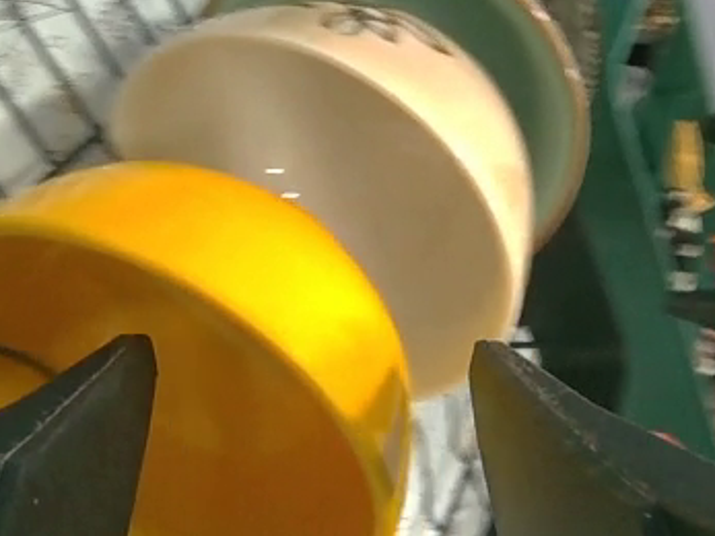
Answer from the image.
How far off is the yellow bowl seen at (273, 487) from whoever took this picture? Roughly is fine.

18 cm

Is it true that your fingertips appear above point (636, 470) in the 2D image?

yes

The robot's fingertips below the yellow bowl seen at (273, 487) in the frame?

no

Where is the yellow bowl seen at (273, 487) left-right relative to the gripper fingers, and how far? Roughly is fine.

left 1 cm

